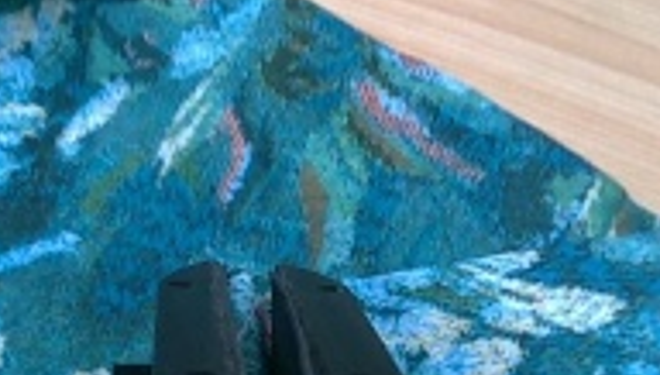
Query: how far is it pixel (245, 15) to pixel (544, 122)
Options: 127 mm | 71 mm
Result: 71 mm
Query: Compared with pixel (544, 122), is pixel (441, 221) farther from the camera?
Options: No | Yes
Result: No
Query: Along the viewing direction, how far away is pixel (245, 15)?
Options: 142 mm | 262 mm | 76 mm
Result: 142 mm
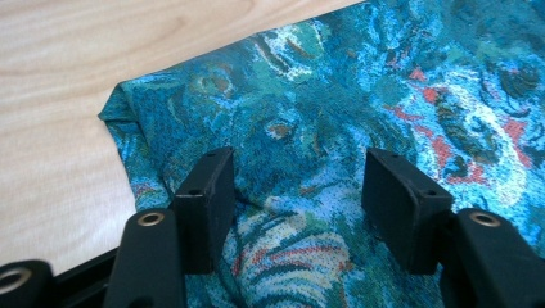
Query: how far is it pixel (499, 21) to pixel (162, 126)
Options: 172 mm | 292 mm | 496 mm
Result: 172 mm
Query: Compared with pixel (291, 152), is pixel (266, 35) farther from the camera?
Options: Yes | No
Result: Yes
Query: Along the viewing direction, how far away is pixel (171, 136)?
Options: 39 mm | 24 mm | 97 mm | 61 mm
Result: 97 mm
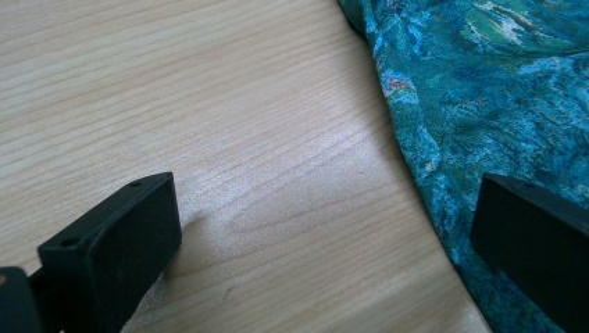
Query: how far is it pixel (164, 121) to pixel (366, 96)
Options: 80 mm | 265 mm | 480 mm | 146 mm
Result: 80 mm
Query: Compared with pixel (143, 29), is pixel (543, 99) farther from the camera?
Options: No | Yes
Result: No
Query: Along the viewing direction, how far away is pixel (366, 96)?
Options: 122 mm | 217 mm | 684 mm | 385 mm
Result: 122 mm
